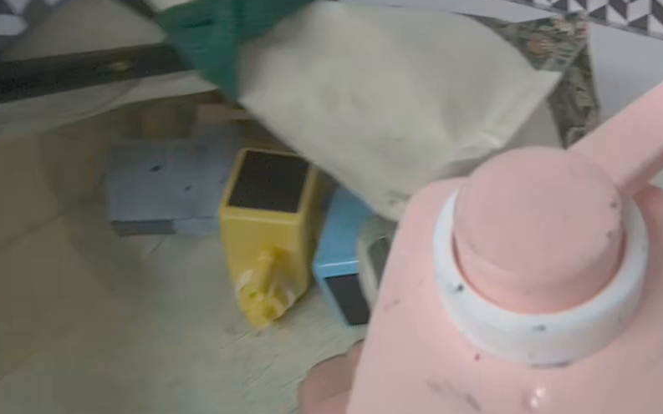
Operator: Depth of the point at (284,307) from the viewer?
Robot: 35.1 centimetres
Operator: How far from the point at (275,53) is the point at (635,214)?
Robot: 13.8 centimetres
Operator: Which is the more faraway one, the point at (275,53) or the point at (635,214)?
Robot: the point at (275,53)
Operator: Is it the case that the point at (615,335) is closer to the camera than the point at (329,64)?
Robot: yes
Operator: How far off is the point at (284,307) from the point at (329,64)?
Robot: 19.0 centimetres
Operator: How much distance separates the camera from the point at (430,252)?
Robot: 8.9 centimetres
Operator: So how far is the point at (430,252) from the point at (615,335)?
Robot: 3.0 centimetres
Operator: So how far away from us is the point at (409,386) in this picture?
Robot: 7.6 centimetres
